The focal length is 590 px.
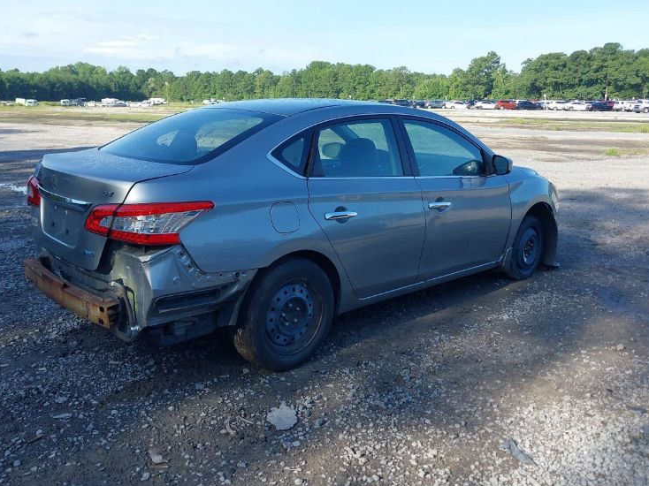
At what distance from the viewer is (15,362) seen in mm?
3938

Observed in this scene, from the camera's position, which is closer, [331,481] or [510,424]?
[331,481]

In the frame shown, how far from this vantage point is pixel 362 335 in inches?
180

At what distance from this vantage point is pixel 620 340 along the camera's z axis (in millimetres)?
4526

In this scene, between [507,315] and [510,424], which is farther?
[507,315]

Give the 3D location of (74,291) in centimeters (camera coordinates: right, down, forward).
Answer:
(-152, 29, 357)

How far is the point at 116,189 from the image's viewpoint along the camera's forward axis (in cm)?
325

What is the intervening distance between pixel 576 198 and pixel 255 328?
876 centimetres

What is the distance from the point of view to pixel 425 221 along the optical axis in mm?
4563

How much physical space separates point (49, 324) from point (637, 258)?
6135 mm

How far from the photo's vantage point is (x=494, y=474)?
2922 millimetres

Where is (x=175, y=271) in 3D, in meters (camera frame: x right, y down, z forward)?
(-0.81, 0.16, 3.21)

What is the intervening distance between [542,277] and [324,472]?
3966 mm

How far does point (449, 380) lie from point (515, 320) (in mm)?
1317

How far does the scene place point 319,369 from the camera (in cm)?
399

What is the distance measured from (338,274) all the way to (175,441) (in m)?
1.54

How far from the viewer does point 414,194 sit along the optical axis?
177 inches

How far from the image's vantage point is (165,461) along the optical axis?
2.97 meters

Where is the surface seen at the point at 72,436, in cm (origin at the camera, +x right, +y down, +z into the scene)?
(-135, 104, 315)

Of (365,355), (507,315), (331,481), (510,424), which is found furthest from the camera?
(507,315)

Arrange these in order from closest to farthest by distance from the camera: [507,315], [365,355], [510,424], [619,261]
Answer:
[510,424], [365,355], [507,315], [619,261]

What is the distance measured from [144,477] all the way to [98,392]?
3.07ft
